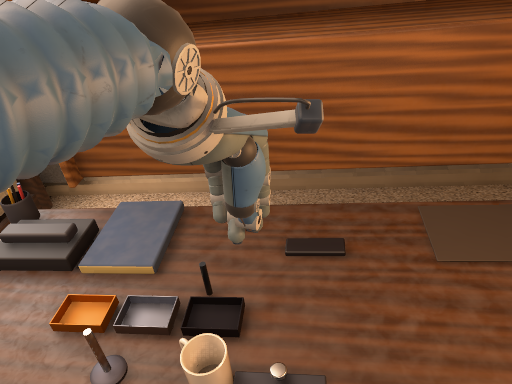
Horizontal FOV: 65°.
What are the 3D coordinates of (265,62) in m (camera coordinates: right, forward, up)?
(0.030, 1.255, 0.405)

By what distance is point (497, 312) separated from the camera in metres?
0.862

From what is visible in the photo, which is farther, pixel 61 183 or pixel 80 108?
pixel 61 183

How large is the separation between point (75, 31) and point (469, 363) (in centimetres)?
87.0

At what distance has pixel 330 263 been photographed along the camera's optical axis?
3.402 ft

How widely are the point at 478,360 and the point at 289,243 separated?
1.637 feet

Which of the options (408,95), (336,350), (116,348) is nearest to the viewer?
(336,350)

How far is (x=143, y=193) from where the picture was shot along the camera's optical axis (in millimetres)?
2837

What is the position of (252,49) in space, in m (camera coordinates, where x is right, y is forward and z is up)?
(-0.011, 1.237, 0.440)

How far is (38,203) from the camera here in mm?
2589

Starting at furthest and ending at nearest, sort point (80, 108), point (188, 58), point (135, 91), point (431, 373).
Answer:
point (431, 373) → point (188, 58) → point (135, 91) → point (80, 108)

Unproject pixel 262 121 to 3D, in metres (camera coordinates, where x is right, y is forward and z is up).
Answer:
(0.005, 0.308, 0.054)

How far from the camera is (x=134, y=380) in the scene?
0.824 metres

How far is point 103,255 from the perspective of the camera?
1108 millimetres

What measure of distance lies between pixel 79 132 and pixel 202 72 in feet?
0.560

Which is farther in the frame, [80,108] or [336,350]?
[336,350]

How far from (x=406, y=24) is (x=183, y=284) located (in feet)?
3.223

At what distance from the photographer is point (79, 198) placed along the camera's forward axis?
2877mm

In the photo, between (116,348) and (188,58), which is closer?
(188,58)

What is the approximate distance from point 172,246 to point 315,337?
502mm

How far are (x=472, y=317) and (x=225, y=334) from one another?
53.3cm

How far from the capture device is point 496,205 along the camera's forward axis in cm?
114.3

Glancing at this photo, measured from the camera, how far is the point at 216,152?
0.373 m
